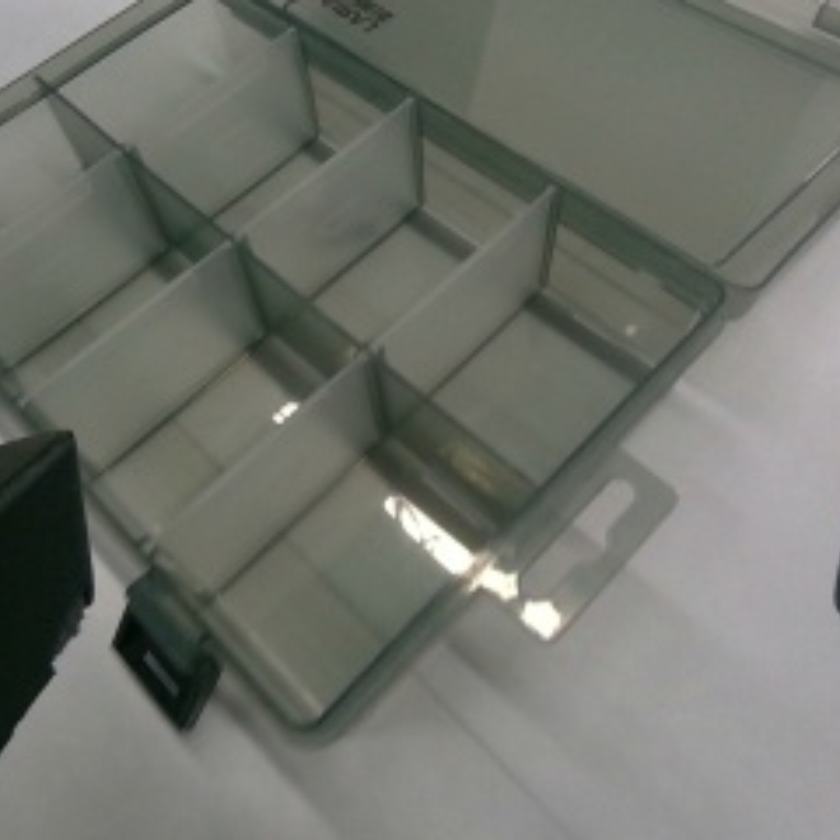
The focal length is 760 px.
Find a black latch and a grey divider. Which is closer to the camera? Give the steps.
Black latch: at (162, 635), depth ≈ 16.0 cm
Grey divider: at (351, 201), depth ≈ 21.1 cm
Comparison: 16.0 < 21.1
Answer: black latch
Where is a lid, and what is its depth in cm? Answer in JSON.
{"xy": [719, 113], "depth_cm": 24.8}
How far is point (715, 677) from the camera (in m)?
0.17
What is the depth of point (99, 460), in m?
0.20
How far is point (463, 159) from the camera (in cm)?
20.9
